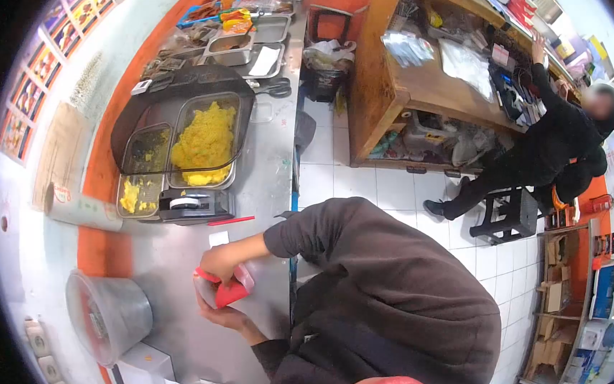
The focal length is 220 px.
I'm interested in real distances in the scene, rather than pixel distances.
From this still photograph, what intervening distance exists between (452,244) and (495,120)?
3.321 feet

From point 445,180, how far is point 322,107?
110.5 cm

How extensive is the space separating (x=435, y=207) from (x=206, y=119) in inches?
58.06

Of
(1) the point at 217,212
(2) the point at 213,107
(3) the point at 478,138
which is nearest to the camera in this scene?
(1) the point at 217,212

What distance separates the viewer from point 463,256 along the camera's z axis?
1.382 meters

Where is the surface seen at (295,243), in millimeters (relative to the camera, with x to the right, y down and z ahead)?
(-18, 79, 330)

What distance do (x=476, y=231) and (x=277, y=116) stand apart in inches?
67.19

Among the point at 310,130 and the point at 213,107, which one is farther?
the point at 310,130

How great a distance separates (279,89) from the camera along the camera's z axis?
650 mm

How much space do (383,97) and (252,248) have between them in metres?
0.803

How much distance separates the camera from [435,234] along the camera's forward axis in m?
1.381

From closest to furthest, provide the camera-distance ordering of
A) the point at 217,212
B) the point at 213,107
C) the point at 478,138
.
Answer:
the point at 217,212 → the point at 213,107 → the point at 478,138

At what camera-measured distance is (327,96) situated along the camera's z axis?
1516 millimetres

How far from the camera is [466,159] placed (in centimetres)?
130.0

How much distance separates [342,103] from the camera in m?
1.536

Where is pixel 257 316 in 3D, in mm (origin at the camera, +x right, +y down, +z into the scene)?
(-138, 327, 508)

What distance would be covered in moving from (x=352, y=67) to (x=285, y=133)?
1.069 meters

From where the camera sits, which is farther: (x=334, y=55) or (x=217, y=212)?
(x=334, y=55)

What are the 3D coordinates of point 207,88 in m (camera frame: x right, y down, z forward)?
(-0.335, -0.337, 0.614)

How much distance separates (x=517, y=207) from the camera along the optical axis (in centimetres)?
130.1

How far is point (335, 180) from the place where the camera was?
1482mm

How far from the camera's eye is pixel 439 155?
52.38 inches
